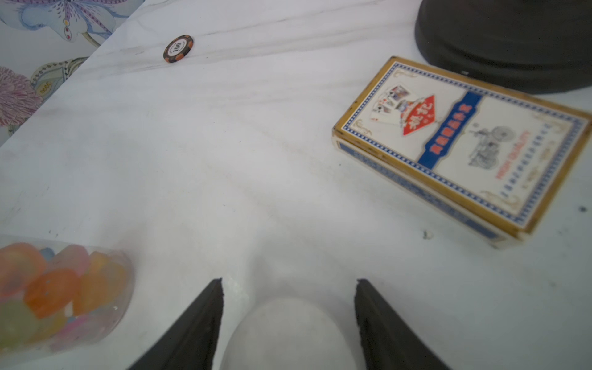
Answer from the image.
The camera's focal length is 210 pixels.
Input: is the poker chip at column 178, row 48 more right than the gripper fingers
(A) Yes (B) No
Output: (B)
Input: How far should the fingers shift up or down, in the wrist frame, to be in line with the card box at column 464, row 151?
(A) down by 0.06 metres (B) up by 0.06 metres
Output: (B)
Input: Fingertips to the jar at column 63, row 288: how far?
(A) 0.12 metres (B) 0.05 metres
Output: (A)
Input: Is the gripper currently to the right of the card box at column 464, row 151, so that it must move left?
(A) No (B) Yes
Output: (A)
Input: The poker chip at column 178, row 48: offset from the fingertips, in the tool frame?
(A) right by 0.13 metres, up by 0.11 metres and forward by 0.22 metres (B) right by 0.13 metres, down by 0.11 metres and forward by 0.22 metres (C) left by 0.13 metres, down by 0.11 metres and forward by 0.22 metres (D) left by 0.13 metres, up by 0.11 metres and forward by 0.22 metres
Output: (D)
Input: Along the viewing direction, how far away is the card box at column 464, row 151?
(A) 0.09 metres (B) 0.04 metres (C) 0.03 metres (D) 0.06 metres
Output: (A)
